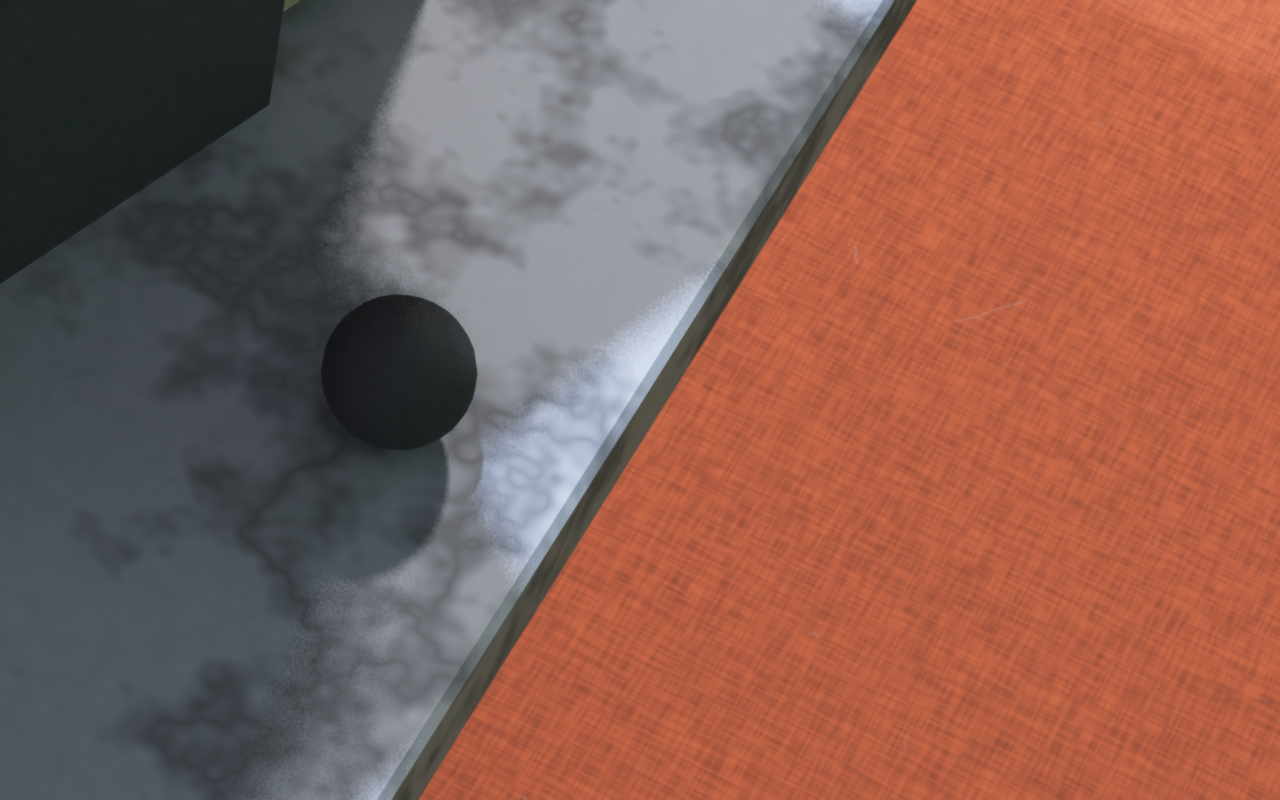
depth at the point at x=1230, y=428: 1.701 m
depth at the ball located at x=399, y=372: 0.789 m
depth at the point at x=432, y=379: 0.791 m
